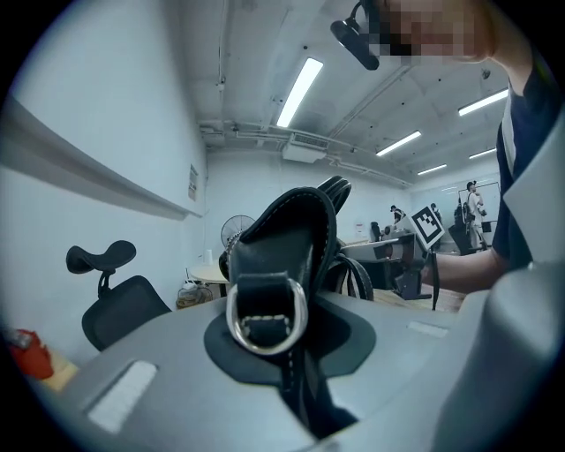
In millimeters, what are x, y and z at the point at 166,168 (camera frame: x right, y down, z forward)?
(-1217, -577, 1061)

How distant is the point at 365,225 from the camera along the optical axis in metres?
3.873

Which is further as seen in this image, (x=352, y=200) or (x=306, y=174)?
(x=352, y=200)

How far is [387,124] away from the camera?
2.425m

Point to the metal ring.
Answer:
[266,316]

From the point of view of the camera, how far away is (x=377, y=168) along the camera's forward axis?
3.790 metres

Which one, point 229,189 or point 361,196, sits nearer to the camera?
point 229,189

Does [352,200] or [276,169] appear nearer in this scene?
[276,169]

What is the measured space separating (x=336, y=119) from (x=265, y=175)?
2076 millimetres

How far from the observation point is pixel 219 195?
2637 millimetres

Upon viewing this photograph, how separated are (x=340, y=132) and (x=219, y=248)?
3.840 m

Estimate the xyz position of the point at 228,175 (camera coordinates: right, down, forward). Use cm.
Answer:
(-122.2, -106.9, 272.0)

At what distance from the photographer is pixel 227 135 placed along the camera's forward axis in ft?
7.476

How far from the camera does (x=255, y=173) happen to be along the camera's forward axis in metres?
2.914

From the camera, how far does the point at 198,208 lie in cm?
216.3

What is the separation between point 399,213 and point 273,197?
3.542m

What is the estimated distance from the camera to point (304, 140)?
247.5 cm

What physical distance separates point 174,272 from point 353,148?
4078mm
